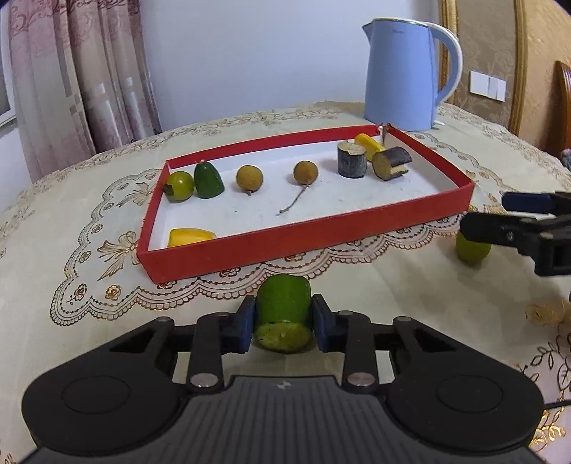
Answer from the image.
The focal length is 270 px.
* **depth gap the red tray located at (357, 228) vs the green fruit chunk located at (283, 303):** 7 centimeters.
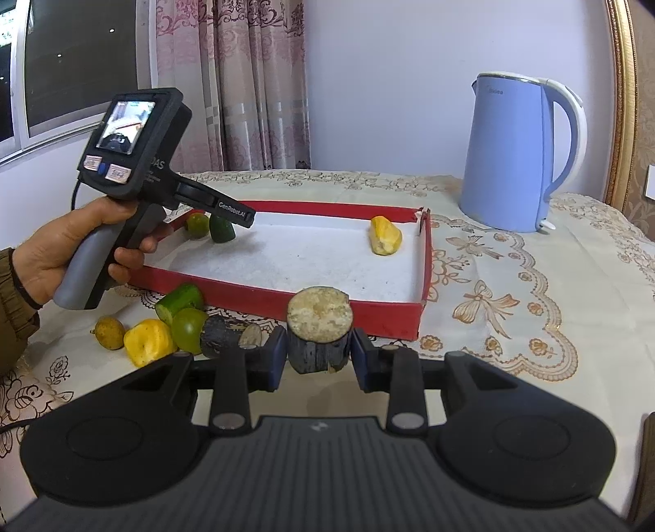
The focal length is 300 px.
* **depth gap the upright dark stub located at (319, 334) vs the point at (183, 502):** 9 centimeters.
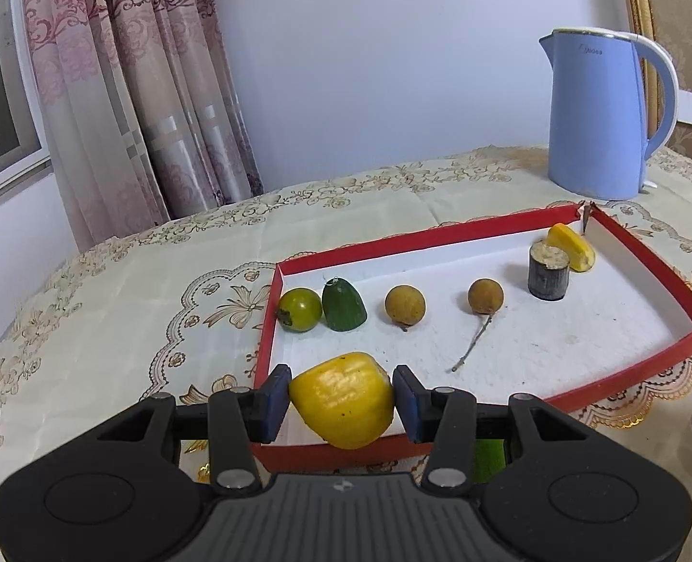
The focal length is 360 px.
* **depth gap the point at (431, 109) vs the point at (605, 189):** 68 centimeters.
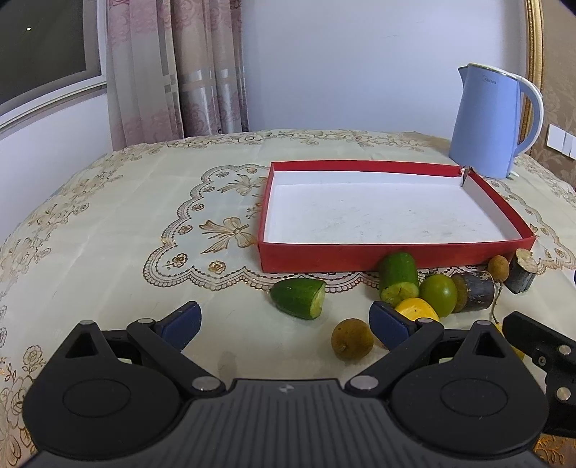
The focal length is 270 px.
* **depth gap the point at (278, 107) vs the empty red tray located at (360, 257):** 102 centimeters.
